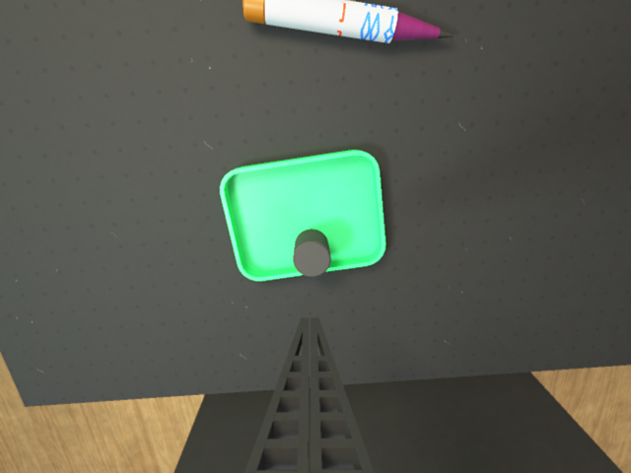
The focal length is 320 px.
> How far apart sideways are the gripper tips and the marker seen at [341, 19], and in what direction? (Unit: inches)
right 0.8in
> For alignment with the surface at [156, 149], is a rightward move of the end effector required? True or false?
false
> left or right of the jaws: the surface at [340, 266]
right
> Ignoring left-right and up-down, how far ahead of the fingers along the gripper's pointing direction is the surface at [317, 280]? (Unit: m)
0.109m
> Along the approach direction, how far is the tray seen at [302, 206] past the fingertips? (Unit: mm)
106mm
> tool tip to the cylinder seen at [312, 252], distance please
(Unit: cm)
7.5cm
